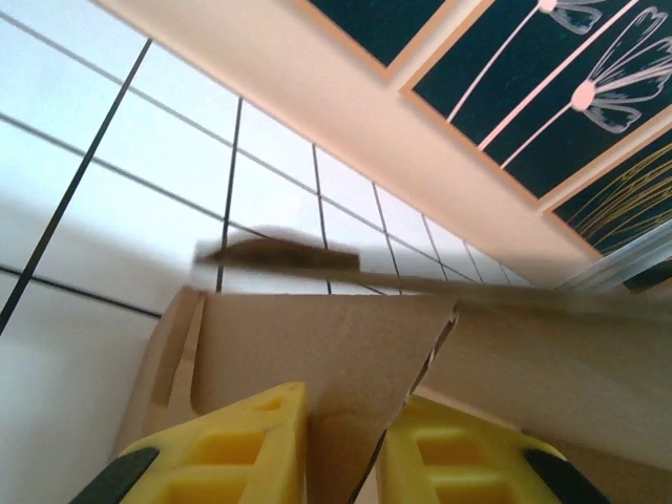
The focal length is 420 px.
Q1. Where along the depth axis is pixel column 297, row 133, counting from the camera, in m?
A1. 0.491

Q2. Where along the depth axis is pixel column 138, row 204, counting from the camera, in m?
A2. 0.271

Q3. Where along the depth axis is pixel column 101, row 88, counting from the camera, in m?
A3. 0.313

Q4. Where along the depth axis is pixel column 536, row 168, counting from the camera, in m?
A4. 0.621

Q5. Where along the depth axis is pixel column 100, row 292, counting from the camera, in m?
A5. 0.219

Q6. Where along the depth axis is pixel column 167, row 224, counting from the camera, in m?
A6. 0.277

